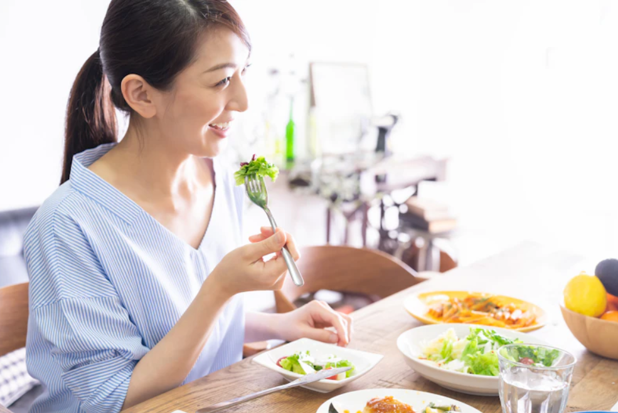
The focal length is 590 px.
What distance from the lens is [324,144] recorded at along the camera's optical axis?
366 cm

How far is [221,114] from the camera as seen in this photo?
1.19 m

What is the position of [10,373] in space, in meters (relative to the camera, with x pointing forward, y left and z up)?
(1.74, 0.88, -0.49)

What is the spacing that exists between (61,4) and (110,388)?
177 centimetres

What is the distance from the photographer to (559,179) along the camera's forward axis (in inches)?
197

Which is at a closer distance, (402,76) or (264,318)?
(264,318)

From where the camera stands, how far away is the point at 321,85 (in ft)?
12.1

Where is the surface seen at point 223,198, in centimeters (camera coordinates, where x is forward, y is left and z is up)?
(149, 22, 2)

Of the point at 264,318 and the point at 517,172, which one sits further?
the point at 517,172

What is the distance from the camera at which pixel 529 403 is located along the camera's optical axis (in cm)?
76

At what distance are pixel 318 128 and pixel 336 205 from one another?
55 cm

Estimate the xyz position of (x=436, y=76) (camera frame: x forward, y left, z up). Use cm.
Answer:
(515, -112, 114)

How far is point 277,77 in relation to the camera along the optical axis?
3.35 metres

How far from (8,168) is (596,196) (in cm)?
452

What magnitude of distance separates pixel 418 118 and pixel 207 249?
163 inches

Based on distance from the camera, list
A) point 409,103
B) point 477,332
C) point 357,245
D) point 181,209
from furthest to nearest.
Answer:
point 409,103
point 357,245
point 181,209
point 477,332

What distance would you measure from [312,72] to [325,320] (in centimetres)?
260

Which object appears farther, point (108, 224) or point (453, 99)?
point (453, 99)

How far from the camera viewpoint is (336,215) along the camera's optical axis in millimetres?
3920

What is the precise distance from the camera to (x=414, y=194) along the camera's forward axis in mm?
3996

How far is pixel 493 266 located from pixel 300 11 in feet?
7.47

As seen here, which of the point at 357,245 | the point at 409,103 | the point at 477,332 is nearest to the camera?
the point at 477,332

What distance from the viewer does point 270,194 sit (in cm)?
336
